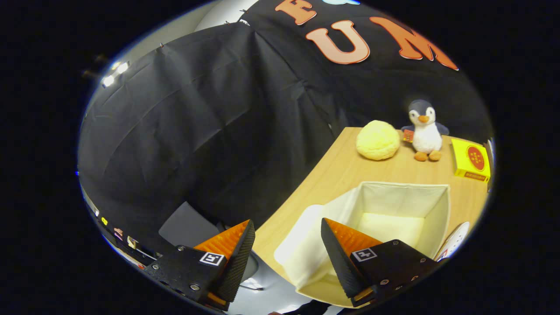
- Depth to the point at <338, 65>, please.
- 57.2 cm.
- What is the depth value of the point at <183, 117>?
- 62.3 cm.
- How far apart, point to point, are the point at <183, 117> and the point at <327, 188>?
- 84.1 cm.
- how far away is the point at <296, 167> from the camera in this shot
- 111.3 cm.
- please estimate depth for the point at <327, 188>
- 48.7 cm.
